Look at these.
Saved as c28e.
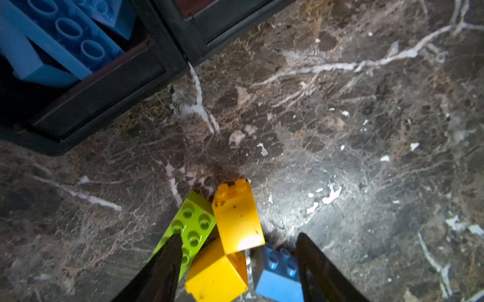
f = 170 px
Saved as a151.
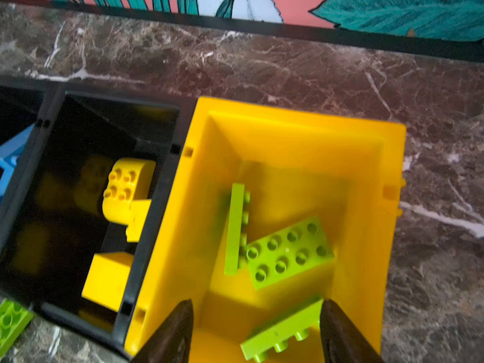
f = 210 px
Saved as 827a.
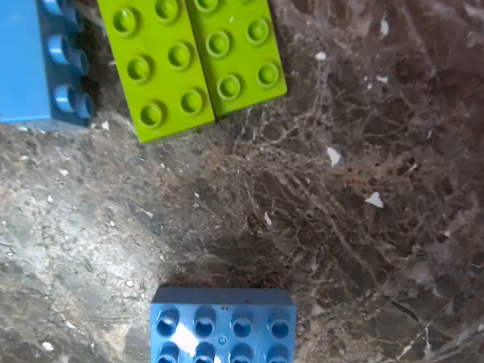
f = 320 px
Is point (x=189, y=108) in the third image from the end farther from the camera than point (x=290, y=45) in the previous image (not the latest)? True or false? false
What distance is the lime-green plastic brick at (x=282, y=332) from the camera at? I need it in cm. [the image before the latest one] 14cm
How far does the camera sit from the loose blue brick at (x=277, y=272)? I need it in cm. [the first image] 13cm
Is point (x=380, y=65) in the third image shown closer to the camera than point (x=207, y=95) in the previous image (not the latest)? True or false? true
